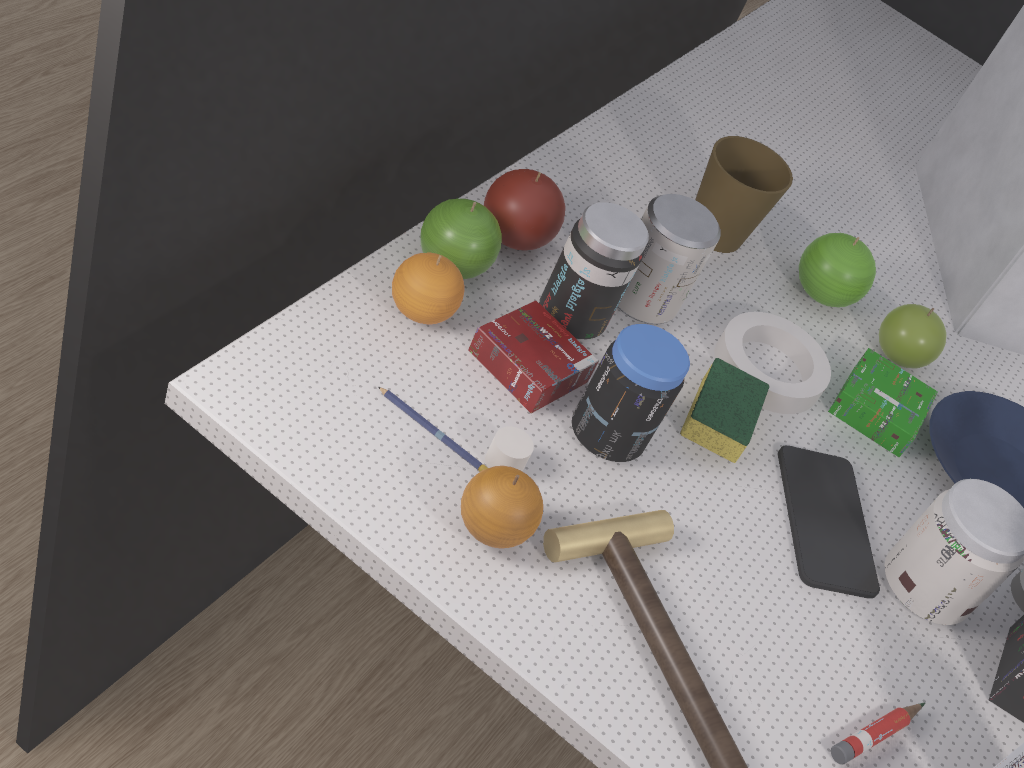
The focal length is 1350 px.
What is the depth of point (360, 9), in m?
1.138
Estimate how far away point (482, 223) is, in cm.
122.9
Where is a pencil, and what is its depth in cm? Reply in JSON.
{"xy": [433, 430], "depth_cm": 112.6}
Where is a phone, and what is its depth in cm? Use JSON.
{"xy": [827, 523], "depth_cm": 119.7}
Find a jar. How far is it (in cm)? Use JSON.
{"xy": [957, 552], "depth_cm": 110.5}
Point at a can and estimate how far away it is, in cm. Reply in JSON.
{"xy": [670, 257], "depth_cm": 124.9}
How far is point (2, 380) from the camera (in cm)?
196.5
